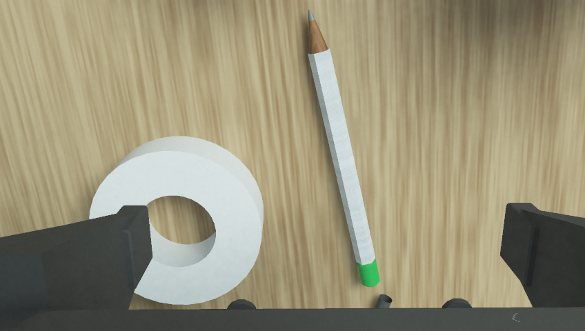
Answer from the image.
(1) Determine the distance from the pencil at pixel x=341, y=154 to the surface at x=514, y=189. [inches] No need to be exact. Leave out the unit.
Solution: 3
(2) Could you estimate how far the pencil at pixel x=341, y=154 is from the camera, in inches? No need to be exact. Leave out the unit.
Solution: 8
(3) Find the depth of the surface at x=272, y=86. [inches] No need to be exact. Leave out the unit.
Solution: 8
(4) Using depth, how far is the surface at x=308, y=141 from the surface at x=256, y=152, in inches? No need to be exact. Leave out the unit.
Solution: 1
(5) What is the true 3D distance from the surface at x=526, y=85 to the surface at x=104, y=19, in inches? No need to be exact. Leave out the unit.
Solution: 7
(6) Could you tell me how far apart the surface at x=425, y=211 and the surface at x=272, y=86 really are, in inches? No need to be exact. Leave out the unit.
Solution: 3
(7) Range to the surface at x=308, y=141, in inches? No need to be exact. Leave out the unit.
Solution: 8
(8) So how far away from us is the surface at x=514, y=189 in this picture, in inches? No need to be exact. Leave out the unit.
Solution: 9
